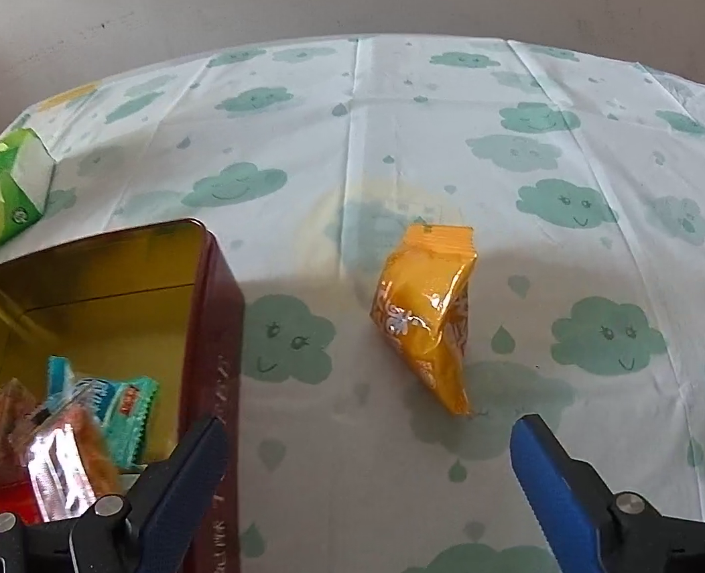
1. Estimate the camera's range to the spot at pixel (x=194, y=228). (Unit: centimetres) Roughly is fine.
Estimated at 17 centimetres.
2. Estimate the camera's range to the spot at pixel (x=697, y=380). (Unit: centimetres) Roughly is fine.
Estimated at 15 centimetres.
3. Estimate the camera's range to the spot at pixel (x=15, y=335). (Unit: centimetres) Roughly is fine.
Estimated at 20 centimetres.
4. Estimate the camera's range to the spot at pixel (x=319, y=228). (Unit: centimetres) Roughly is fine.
Estimated at 23 centimetres.
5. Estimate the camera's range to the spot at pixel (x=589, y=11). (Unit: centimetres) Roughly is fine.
Estimated at 78 centimetres.
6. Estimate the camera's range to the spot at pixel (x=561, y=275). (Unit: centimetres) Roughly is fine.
Estimated at 20 centimetres.
